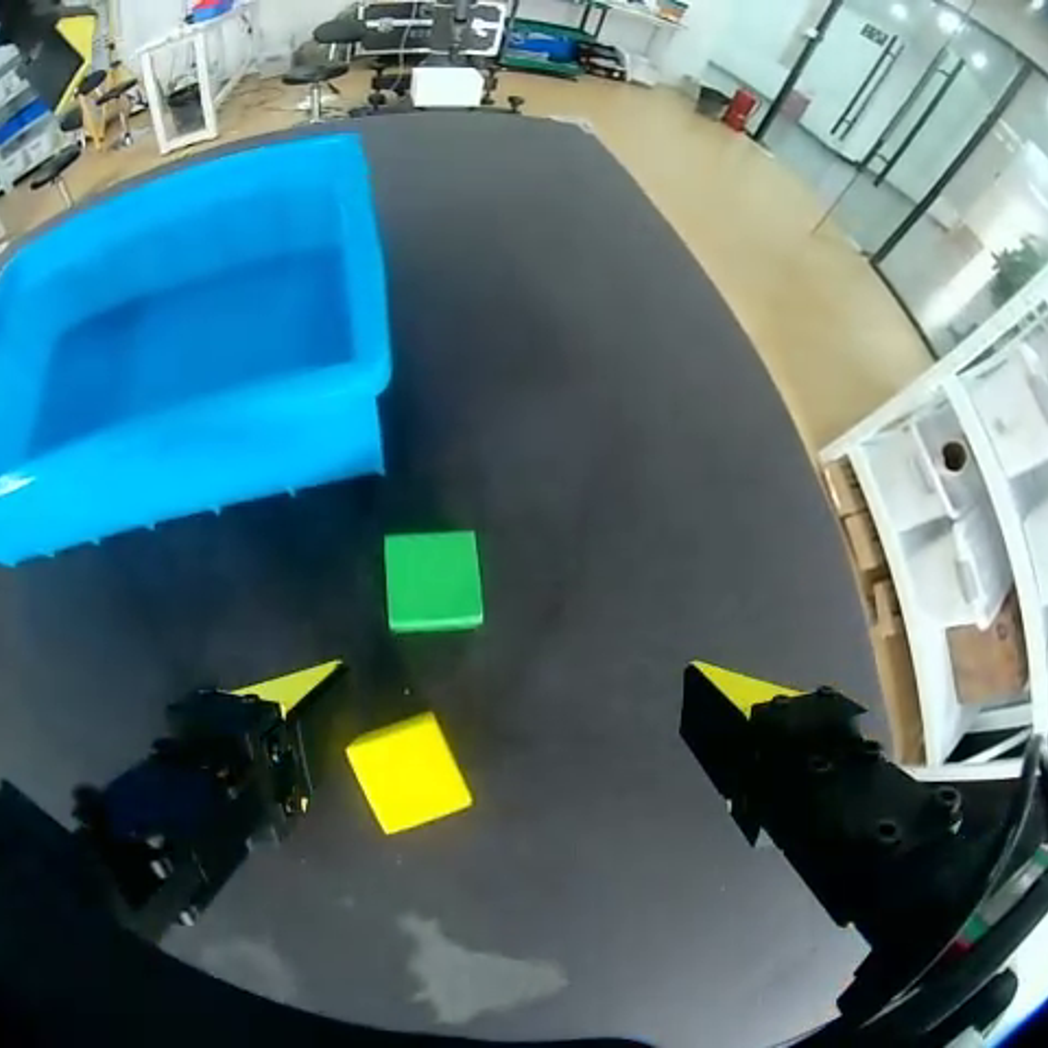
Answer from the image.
vertically in the picture, does the yellow cube at (405, 769) go down or up to reach the small green cube at (429, 568)? up
Is the small green cube at (429, 568) narrow enough for fingers limited to a 10 millimetres opening? no
